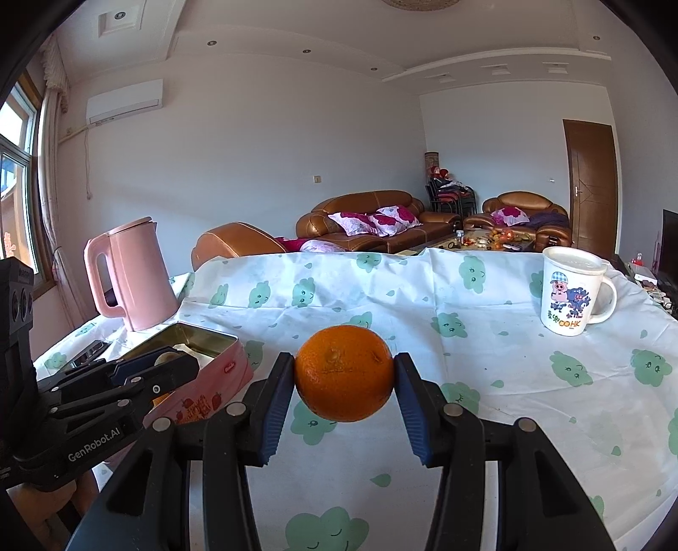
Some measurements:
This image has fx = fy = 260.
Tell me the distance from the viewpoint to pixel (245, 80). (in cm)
Roughly 200.0 centimeters from the viewpoint.
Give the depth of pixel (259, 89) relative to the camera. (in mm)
Maybe 2137 millimeters.
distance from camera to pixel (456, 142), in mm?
Pixel (456, 142) sits about 3678 millimeters away.
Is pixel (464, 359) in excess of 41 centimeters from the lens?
no
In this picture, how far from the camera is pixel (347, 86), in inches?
111.1 inches, roughly.
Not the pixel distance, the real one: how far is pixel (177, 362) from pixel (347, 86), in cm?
Around 398.2 centimeters.
